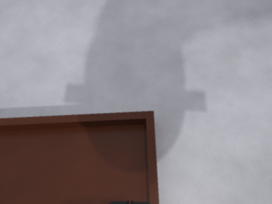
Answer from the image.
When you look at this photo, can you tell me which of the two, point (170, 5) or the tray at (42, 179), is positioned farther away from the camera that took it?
point (170, 5)
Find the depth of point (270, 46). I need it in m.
0.187 m
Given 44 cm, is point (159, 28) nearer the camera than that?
yes
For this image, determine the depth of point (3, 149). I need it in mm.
158 mm
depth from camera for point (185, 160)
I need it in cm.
14.8 cm
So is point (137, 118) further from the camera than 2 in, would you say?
yes
